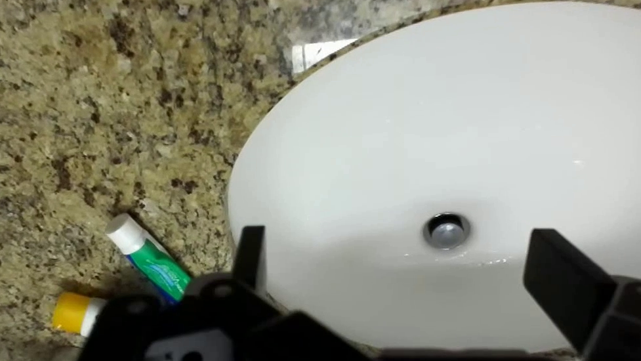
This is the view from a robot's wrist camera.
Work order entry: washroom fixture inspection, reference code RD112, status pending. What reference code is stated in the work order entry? The reference code stated in the entry is RD112.
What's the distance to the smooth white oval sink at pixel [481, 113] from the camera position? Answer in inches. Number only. 12.9
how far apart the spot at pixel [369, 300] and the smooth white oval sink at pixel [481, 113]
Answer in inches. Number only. 8.2
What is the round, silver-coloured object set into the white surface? A sink drain with a stopper.
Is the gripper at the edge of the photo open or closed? It is open.
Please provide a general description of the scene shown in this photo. The photo looks down on a smooth white sink set into a speckled brown and beige stone countertop, with a round metal drain in the basin. A green and white tube and an item with a yellow-orange cap lie on the counter at the lower left. The dark jaws of a gripper extend into view from the bottom edge.
